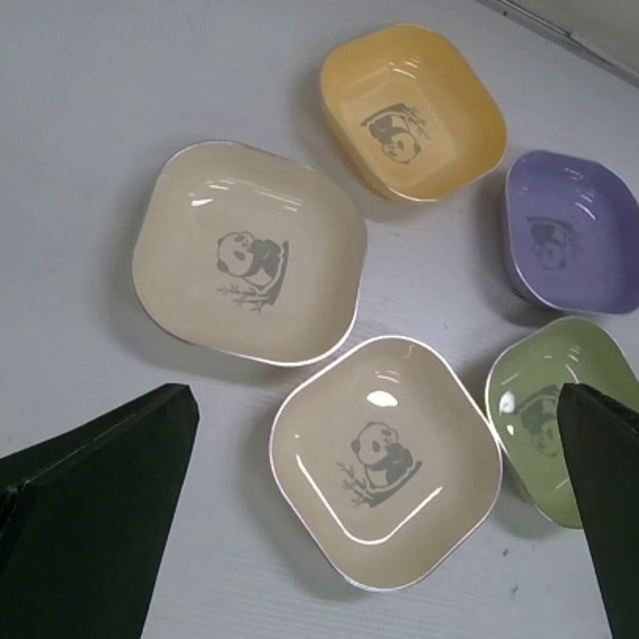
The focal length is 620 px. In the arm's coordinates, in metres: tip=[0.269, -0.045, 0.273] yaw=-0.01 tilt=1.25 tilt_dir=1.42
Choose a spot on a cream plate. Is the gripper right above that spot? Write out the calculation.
Cream plate: at (248, 256)
Spot straight below the gripper: (224, 482)
Gap right in the picture ≈ 0.002 m
Gap up in the picture ≈ 0.151 m
Picture right, in the arm's axes = (cos(yaw), sin(yaw)) = (cos(-0.01), sin(-0.01)) = (1.000, -0.010)
Picture up, in the arm's axes = (-sin(yaw), cos(yaw)) = (0.010, 1.000)
Move = gap right × picture right + gap up × picture up = 0.002 × (1.000, -0.010) + 0.151 × (0.010, 1.000) = (0.004, 0.151) m
New position = tip + move = (0.269, -0.045) + (0.004, 0.151) = (0.273, 0.106) m
Length of the move = √(0.004² + 0.151²) = 0.151 m
Lined up (within 0.02 m)? 0.151 ≥ 0.02, so no
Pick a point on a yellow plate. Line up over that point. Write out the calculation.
Yellow plate: at (416, 120)
Spot straight below the gripper: (224, 482)
Gap right in the picture ≈ 0.129 m
Gap up in the picture ≈ 0.297 m
Picture right, in the arm's axes = (cos(yaw), sin(yaw)) = (cos(-0.01), sin(-0.01)) = (1.000, -0.010)
Picture up, in the arm's axes = (-sin(yaw), cos(yaw)) = (0.010, 1.000)
Move = gap right × picture right + gap up × picture up = 0.129 × (1.000, -0.010) + 0.297 × (0.010, 1.000) = (0.132, 0.296) m
New position = tip + move = (0.269, -0.045) + (0.132, 0.296) = (0.401, 0.251) m
Length of the move = √(0.132² + 0.296²) = 0.324 m
Lined up before the move (within 0.02 m)? 0.324 ≥ 0.02, so no
